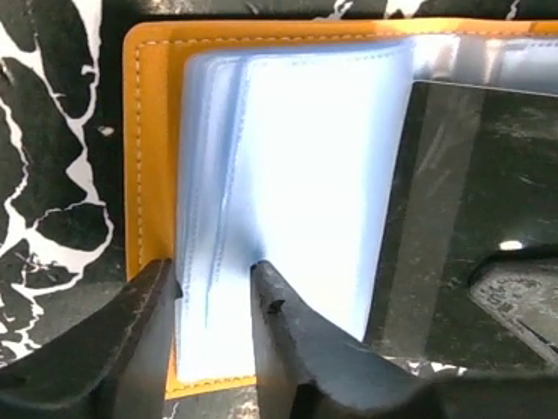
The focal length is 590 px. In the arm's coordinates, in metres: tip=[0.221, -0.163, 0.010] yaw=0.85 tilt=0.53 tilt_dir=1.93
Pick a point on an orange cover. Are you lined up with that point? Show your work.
Orange cover: pixel (159, 48)
Spot straight below the gripper: (208, 273)
Gap right in the image ~ -0.011 m
Gap up in the image ~ 0.056 m
Image right, in the arm's axes = (cos(yaw), sin(yaw)) = (cos(0.85), sin(0.85)) = (0.660, 0.751)
Image up, in the arm's axes = (-sin(yaw), cos(yaw)) = (-0.751, 0.660)
Move = gap right * image right + gap up * image up = -0.011 * (0.660, 0.751) + 0.056 * (-0.751, 0.660) = (-0.049, 0.029) m
New position = tip + move = (0.221, -0.163) + (-0.049, 0.029) = (0.172, -0.134) m
Length of the move = sqrt((-0.049)**2 + 0.029**2) = 0.057 m
Lined up (within 0.02 m)? 0.057 >= 0.02, so no
